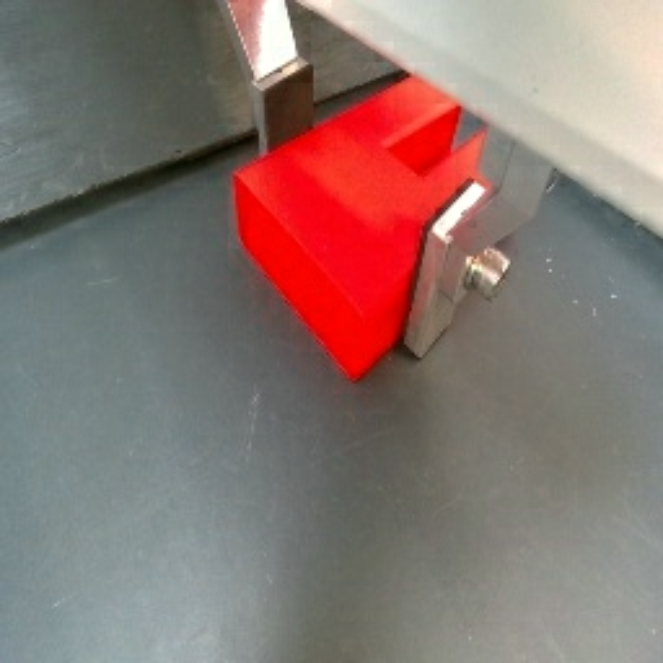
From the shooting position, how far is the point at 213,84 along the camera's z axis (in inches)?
6.57

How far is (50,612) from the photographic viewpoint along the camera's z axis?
9.2cm

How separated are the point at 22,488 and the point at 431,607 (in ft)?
0.349

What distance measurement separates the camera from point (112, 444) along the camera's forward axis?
4.40 inches

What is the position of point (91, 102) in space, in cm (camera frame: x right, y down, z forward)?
(-8.5, -6.4, 14.7)

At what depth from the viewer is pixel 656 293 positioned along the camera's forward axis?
6.18 inches

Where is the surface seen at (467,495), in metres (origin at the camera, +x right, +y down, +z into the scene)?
(0.040, 0.034, 0.112)

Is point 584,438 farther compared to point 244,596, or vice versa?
point 584,438

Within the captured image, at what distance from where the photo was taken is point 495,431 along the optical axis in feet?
0.402

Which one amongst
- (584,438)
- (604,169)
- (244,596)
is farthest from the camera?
(584,438)

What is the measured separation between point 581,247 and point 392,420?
109 millimetres

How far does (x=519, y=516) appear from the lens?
0.110m

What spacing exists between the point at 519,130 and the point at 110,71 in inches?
5.79

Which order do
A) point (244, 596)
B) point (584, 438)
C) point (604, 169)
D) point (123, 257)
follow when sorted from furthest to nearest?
1. point (123, 257)
2. point (584, 438)
3. point (244, 596)
4. point (604, 169)

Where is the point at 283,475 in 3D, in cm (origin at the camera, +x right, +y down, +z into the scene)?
(-1.1, 2.9, 11.1)

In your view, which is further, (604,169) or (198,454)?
(198,454)

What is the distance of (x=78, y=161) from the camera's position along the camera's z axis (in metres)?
0.147

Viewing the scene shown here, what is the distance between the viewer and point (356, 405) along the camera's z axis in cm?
12.3

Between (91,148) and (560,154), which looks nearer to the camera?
(560,154)

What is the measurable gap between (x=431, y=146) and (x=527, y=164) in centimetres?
9.1

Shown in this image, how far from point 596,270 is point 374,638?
139mm

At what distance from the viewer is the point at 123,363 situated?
0.408ft

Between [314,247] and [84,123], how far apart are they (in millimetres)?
96
